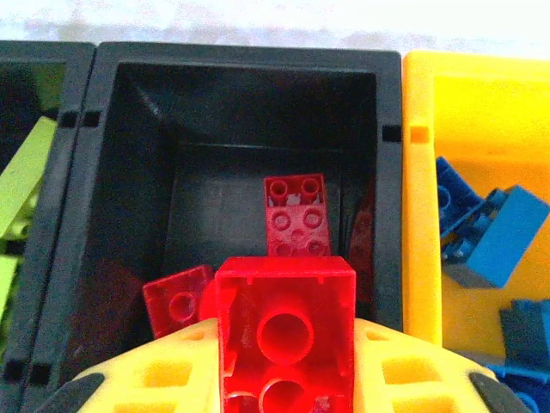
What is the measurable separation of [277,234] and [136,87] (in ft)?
0.304

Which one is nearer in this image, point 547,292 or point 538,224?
point 538,224

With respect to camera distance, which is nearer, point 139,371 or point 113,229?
point 139,371

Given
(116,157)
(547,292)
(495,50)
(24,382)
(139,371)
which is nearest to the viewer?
(139,371)

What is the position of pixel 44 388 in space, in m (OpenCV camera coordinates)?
(-0.073, 0.056, 0.106)

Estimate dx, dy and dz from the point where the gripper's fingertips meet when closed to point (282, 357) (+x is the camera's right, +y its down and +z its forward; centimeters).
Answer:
(0.1, -0.1, -1.6)

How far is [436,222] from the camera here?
0.113 metres

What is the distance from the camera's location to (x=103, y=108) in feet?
0.417

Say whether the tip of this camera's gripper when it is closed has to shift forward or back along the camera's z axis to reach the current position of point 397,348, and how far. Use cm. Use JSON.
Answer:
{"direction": "back", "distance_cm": 2.0}

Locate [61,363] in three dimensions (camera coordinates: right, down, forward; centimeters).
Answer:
(-7.0, 5.0, 10.9)

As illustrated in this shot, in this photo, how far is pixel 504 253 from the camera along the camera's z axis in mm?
153

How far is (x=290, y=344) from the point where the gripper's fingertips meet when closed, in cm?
1.5

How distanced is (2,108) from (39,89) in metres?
0.039

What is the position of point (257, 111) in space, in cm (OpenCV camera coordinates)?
(-0.8, -4.7, 16.0)

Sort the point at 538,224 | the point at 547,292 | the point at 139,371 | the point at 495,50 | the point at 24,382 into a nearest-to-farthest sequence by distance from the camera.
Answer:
the point at 139,371
the point at 24,382
the point at 538,224
the point at 547,292
the point at 495,50

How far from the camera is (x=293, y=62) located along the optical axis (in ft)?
0.424

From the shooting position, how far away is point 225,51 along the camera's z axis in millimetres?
131

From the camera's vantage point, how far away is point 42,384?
0.107m

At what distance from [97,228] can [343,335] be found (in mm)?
96

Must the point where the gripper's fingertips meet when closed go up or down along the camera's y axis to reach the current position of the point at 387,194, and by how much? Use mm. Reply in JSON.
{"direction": "up", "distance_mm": 41}

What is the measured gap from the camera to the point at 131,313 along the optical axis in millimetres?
153

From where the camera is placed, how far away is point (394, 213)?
11.5 cm

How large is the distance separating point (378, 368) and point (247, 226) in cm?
13.2

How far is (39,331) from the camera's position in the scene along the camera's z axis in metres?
0.110

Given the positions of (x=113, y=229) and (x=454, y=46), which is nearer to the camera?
(x=113, y=229)

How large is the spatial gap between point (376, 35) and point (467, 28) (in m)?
0.060

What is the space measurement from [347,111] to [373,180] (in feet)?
0.149
